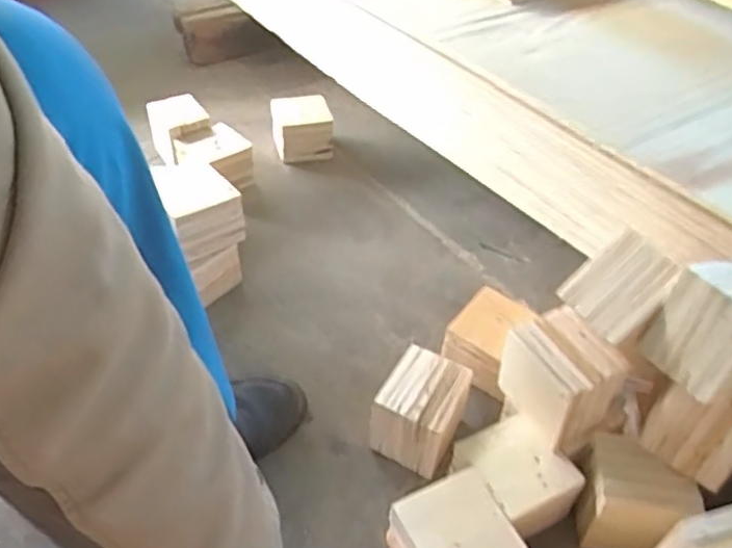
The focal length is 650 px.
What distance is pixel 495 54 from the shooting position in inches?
39.98

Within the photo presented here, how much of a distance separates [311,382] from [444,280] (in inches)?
10.90

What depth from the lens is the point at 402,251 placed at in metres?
1.032

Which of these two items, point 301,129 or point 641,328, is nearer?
point 641,328

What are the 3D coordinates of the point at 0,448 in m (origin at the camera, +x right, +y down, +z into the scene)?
(-0.154, 0.073, 0.271)

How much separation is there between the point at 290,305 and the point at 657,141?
51.5 cm

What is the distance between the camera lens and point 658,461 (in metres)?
0.656

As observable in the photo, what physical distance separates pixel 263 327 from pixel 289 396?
0.137 meters

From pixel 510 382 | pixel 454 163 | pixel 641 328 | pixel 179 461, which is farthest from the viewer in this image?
pixel 454 163

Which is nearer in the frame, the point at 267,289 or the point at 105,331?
the point at 105,331

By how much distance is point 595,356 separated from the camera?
26.10 inches

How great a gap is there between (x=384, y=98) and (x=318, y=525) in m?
0.742

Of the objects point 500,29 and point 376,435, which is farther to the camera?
point 500,29

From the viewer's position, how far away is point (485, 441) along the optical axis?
66.8cm

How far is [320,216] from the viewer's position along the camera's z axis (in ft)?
3.505

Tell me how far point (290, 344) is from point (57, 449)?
541 millimetres

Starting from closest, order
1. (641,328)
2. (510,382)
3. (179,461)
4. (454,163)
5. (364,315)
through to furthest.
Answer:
(179,461) → (641,328) → (510,382) → (364,315) → (454,163)

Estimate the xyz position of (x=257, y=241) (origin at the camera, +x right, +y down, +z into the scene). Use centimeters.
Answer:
(-17.0, -5.0, 101.0)

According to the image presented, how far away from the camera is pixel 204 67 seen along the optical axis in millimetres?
1449

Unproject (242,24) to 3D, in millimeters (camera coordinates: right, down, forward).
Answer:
(-270, -546, 1408)

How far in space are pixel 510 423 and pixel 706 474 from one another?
18.9 centimetres

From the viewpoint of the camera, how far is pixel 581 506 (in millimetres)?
659

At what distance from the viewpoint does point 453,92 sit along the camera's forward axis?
0.969 m
